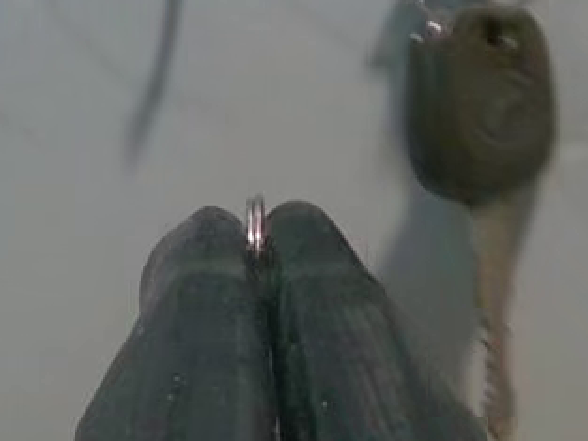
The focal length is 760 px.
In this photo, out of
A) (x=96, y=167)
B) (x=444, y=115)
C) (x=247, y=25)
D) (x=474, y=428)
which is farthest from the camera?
(x=96, y=167)

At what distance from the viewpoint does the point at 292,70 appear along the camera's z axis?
0.535 ft

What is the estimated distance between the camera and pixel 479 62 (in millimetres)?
131

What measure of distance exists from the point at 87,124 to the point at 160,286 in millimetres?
118

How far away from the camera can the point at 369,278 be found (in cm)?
8.2

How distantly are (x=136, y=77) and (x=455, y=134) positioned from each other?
8.3cm

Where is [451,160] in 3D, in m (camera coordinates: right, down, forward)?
(0.026, -0.010, 0.131)

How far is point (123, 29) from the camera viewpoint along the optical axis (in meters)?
0.177

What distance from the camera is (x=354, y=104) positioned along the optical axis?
0.159 m

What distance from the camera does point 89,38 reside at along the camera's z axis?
0.181 metres

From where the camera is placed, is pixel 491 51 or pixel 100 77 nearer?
pixel 491 51

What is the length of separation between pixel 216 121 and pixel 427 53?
0.187 feet

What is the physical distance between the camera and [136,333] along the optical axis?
0.072 meters

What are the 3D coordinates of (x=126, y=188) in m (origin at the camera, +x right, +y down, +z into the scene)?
(-0.042, -0.008, 0.185)

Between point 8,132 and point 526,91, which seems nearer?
point 526,91

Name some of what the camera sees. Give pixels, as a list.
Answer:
- small key ring [258,220]

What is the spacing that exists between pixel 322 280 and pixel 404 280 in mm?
87

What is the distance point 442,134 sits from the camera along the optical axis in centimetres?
13.0
